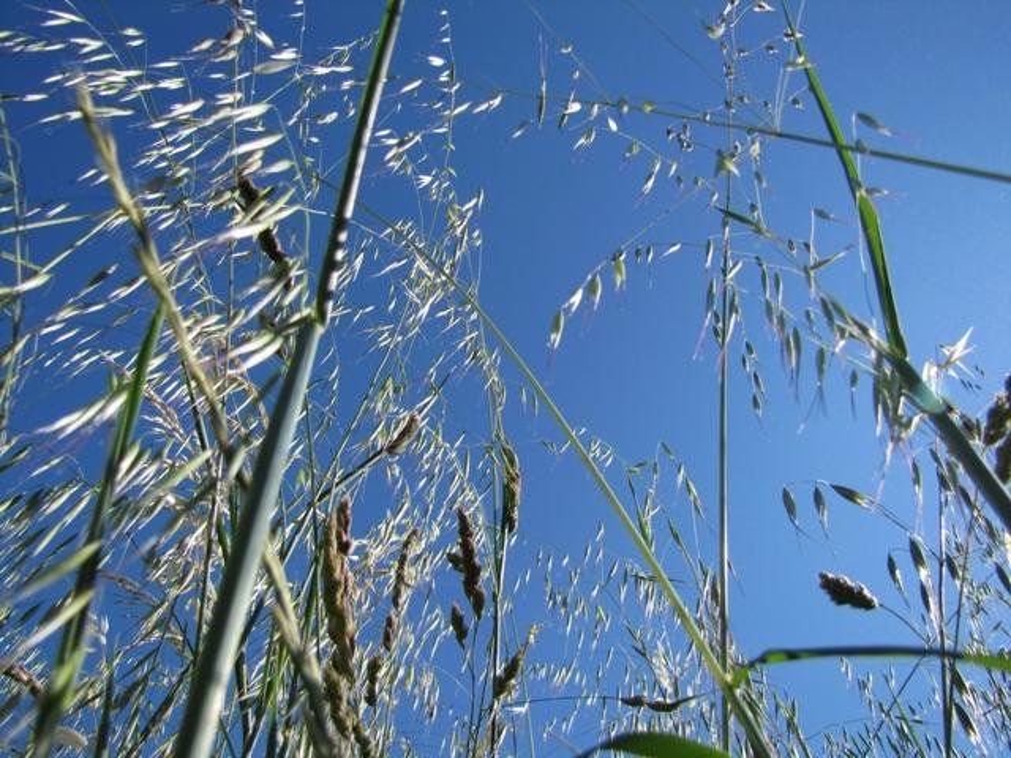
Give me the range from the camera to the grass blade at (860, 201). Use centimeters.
That's 43.8cm.
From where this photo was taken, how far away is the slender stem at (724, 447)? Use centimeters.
That's 52.4cm.
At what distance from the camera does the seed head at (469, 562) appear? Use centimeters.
I'd say 55.1cm.
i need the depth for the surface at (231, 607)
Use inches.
It's roughly 11.4in from the lens.
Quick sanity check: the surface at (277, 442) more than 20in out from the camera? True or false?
false
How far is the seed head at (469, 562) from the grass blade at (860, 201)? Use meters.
0.245m
